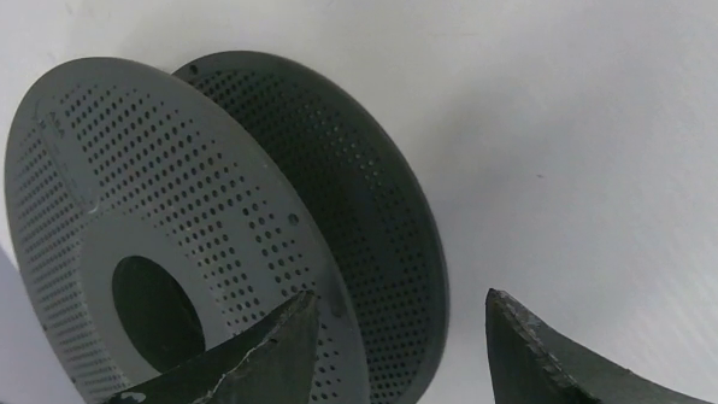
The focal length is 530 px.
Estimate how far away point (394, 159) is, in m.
0.196
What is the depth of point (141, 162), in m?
0.175
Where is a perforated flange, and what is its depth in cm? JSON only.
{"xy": [319, 135], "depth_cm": 21.0}
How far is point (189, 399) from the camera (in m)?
0.072
